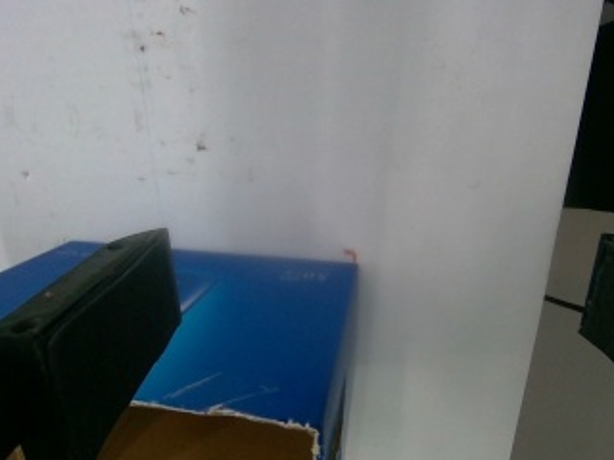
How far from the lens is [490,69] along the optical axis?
0.832ft

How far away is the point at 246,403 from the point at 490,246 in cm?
20.2

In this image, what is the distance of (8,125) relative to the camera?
33.8cm

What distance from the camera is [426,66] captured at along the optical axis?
0.855 feet

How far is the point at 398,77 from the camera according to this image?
266 mm

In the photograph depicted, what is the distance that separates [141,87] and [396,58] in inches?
7.09

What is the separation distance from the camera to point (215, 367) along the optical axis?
20.6cm

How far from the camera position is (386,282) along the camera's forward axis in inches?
12.49

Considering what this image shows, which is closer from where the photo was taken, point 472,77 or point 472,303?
point 472,77

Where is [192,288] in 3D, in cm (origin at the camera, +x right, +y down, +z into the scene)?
(-7.5, 3.9, 28.1)

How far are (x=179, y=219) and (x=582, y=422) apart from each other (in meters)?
1.272

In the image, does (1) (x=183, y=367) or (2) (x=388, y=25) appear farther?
(2) (x=388, y=25)

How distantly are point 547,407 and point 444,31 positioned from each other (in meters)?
1.196

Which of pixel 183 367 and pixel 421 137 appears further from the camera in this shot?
pixel 421 137

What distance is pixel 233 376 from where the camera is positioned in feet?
0.653

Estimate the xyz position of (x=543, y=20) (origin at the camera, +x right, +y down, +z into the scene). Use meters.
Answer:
(0.142, -0.126, 0.238)

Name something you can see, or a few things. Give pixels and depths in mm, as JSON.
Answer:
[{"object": "box", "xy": [259, 326], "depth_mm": 239}]

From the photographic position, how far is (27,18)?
305 mm
